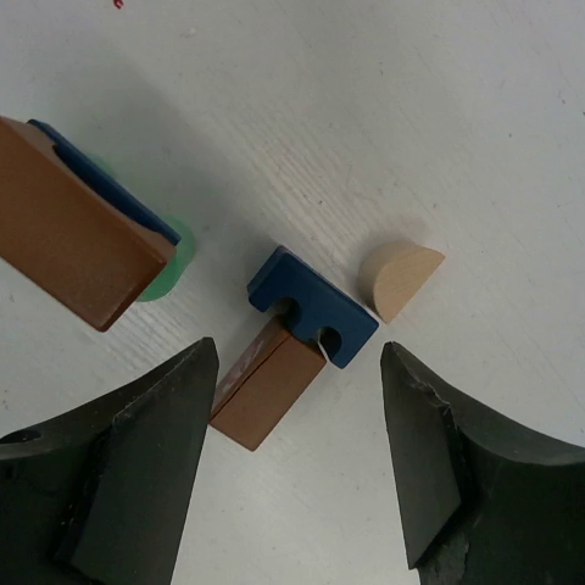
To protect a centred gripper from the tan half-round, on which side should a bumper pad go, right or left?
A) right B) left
A
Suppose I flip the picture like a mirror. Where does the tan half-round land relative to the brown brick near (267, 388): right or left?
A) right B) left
B
